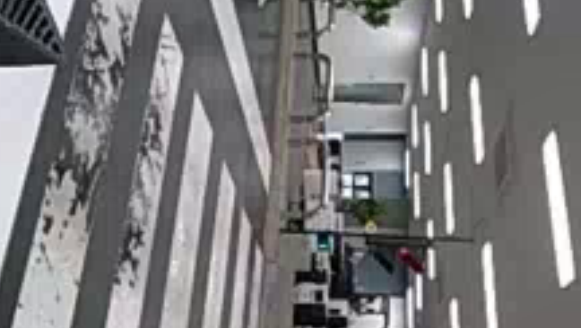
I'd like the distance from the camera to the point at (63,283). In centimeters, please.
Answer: approximately 220.1 cm
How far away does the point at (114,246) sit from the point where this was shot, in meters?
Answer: approximately 2.691 m
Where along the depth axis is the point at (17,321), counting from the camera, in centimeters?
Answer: approximately 187.9 cm
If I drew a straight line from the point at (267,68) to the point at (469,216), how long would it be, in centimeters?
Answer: approximately 346.9 cm
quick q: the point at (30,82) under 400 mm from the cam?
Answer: no
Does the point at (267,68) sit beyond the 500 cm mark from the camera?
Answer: yes
